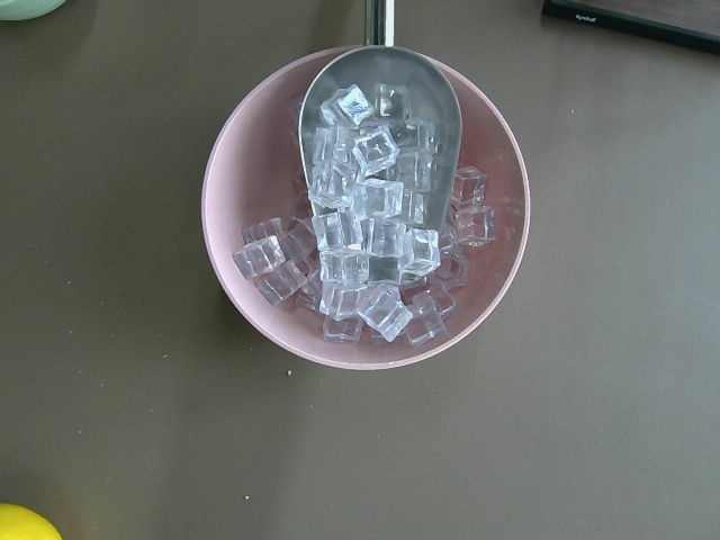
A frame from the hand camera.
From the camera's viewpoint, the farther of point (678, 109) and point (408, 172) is point (678, 109).
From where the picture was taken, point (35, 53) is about forty-three centimetres away.
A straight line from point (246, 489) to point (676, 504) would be thirty-three centimetres long.
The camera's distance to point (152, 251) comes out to forty-one centimetres.
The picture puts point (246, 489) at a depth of forty centimetres.
